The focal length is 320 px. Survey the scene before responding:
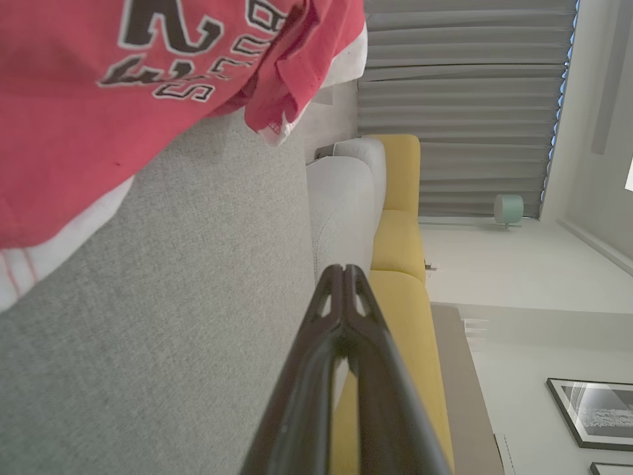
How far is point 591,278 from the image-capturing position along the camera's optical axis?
2166 millimetres

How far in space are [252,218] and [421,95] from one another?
144.82 inches

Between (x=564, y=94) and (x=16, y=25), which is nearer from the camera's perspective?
(x=16, y=25)

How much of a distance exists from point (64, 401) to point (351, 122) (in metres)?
3.244

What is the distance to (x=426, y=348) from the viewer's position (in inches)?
46.76

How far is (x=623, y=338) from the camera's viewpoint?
1.784 m

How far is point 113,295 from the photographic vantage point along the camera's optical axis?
0.133 meters

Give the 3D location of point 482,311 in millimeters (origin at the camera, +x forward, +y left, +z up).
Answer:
(1949, -1061, -468)

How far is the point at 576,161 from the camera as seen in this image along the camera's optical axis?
10.439ft

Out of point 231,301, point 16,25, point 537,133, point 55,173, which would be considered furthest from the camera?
point 537,133

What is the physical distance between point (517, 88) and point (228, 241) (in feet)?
12.931

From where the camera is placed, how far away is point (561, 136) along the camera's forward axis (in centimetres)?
315.2

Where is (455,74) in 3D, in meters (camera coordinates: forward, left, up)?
(3.249, -1.437, 1.688)

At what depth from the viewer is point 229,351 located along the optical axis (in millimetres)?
210

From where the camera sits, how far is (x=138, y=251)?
0.144m

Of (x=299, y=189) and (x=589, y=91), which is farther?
(x=589, y=91)

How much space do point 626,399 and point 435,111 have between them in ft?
9.739

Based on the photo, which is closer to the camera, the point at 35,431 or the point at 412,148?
the point at 35,431

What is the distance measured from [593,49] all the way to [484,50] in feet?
3.319

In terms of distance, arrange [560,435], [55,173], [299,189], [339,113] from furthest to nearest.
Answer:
[339,113]
[560,435]
[299,189]
[55,173]

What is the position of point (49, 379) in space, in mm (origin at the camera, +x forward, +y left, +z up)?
(110, 91, -48)

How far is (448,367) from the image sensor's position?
4.796ft

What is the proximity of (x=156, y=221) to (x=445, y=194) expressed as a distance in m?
3.909
